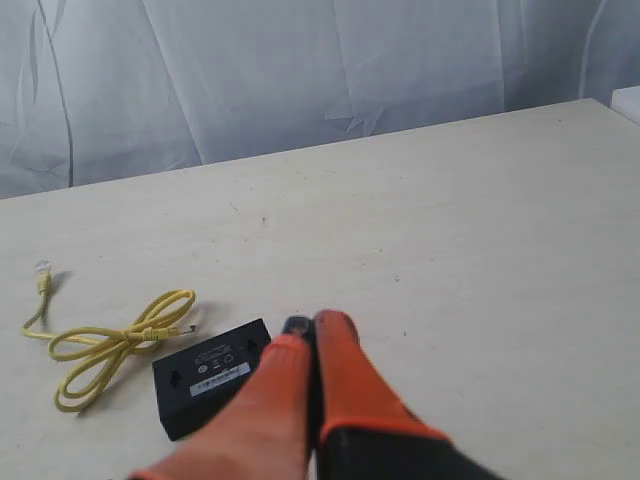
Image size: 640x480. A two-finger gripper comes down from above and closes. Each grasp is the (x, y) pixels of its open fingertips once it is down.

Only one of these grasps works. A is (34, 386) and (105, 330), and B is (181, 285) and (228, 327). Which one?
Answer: A

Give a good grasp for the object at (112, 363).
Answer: [[124, 323], [139, 365]]

